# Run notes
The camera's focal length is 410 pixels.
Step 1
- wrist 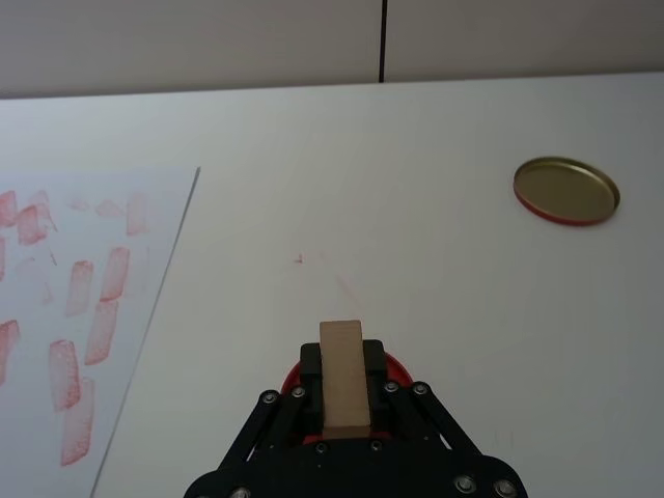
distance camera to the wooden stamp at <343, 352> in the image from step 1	156 millimeters
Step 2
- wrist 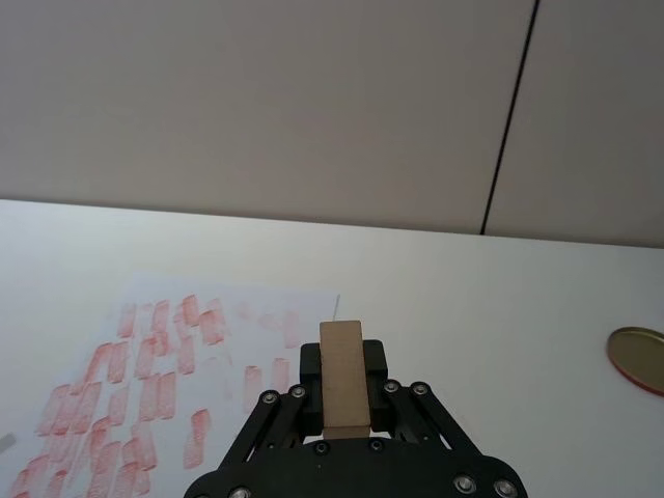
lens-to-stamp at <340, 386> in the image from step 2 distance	148 millimeters
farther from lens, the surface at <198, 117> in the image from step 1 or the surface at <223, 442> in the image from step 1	the surface at <198, 117> in the image from step 1
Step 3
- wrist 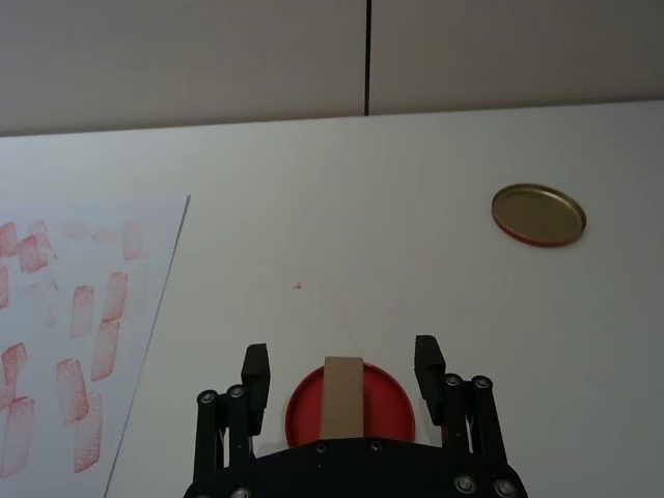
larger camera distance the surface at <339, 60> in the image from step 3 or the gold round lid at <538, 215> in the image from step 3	the surface at <339, 60> in the image from step 3
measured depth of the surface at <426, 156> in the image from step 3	352 millimeters
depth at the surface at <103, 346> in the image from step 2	342 millimeters
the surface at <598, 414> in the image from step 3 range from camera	214 millimeters
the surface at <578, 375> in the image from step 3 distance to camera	228 millimeters
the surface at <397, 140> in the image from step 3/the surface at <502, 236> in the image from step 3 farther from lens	the surface at <397, 140> in the image from step 3
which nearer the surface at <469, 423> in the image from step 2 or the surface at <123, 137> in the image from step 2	the surface at <469, 423> in the image from step 2
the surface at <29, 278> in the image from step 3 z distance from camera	280 millimeters
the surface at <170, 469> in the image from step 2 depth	269 millimeters
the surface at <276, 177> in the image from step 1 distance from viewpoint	298 millimeters
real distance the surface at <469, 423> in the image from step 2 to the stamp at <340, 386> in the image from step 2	185 millimeters
